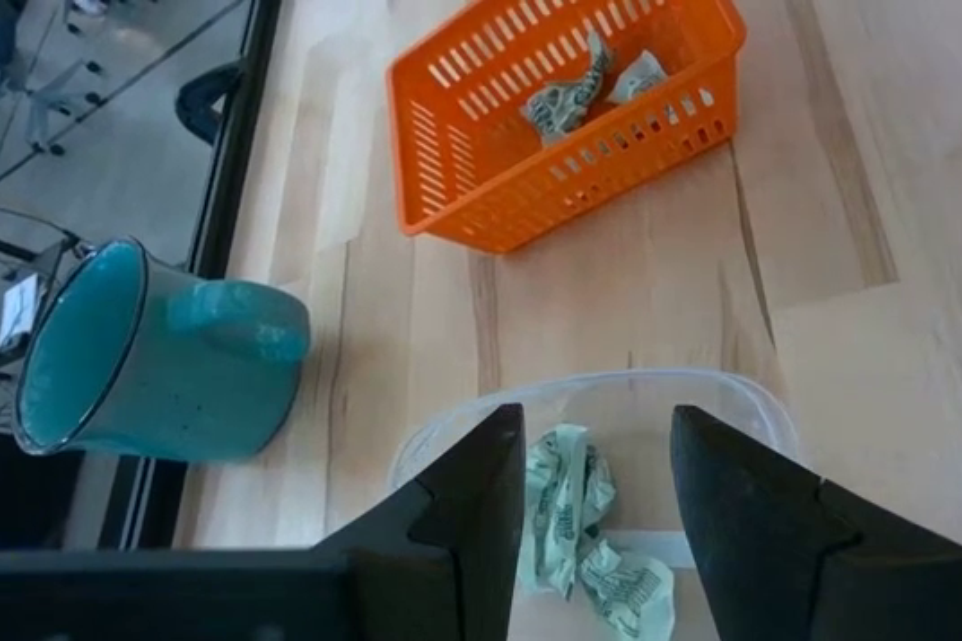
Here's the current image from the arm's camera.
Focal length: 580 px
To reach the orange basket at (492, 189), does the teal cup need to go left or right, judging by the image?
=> Right
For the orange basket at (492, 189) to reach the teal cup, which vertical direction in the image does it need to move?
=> Down
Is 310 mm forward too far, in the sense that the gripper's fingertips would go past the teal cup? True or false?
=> True
